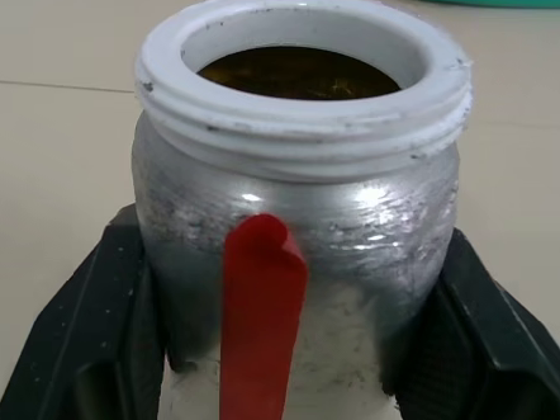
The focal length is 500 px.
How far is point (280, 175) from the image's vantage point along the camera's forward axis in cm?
5.5

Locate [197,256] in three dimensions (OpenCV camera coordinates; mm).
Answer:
(-10, 6, 62)

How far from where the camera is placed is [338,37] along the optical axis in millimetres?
73

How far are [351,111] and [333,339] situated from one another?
0.095ft

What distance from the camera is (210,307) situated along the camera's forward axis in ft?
0.215

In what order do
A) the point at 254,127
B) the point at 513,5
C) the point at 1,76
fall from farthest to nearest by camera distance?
the point at 513,5 → the point at 1,76 → the point at 254,127

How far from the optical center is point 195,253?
0.203 ft

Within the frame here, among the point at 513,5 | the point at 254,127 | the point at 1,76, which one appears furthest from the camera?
the point at 513,5

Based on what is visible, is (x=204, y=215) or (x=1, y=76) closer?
(x=204, y=215)

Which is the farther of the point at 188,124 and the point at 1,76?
the point at 1,76

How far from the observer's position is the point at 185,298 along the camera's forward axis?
6.7cm

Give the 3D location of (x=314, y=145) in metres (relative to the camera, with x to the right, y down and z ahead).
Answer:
(0.004, -0.007, 0.053)

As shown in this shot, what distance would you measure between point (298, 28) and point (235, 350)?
0.152 ft

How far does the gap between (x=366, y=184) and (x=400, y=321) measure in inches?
0.84

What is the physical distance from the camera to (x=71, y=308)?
2.42 inches

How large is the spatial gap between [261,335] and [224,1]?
0.046m

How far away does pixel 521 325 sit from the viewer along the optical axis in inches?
2.56

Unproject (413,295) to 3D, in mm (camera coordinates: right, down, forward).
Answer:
(17, 11, 66)

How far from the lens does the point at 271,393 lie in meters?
0.070

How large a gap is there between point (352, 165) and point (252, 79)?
0.029m

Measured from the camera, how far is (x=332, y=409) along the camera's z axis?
2.96 inches
